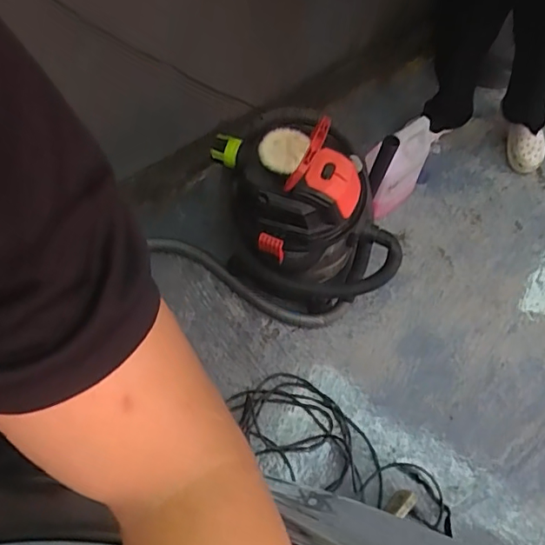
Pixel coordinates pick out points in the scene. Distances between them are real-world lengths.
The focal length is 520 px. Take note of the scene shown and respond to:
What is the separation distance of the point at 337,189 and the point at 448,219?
580mm

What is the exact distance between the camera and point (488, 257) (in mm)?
1506

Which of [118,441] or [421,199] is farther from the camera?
[421,199]

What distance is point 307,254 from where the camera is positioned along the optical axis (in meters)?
1.159

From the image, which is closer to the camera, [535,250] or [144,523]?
[144,523]

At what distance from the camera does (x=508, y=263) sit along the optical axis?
151.9cm

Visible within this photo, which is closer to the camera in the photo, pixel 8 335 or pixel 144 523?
pixel 8 335

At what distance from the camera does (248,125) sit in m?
1.210

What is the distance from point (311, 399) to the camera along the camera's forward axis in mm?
1305

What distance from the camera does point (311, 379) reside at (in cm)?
137.6

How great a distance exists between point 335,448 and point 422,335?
15.38 inches

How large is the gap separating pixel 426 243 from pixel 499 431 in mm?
549

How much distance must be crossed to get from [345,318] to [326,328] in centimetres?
5.9

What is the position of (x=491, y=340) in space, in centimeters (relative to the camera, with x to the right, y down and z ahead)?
(59.2, 18.3, 139.4)

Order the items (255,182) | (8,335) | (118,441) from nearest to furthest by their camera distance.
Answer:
(8,335)
(118,441)
(255,182)

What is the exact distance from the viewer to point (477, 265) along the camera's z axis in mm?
1490

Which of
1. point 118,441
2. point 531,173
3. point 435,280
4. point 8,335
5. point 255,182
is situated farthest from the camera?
point 531,173

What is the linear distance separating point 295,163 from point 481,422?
2.635 feet

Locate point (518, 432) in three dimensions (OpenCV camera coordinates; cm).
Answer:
(61.5, 40.0, 128.4)

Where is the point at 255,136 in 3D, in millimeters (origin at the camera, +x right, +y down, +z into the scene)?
(-39, -311, 1203)

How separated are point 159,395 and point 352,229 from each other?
994 mm

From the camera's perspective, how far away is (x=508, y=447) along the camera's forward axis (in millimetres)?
1274

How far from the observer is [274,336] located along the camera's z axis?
1.388 m
